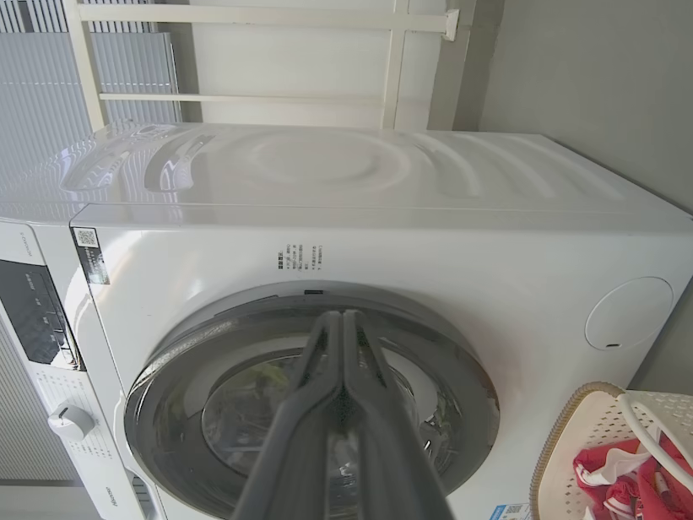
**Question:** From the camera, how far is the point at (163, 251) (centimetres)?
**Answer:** It's about 39.7 cm away.

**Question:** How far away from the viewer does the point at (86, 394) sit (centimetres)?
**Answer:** About 50.5 cm from the camera.

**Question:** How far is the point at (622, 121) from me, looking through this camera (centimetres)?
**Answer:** It's 56.9 cm away.

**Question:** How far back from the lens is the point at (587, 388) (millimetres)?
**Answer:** It's roughly 458 mm from the lens.

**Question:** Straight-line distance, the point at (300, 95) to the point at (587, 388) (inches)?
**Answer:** Somewhere around 35.4 in.

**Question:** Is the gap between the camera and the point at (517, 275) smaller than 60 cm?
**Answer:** Yes.

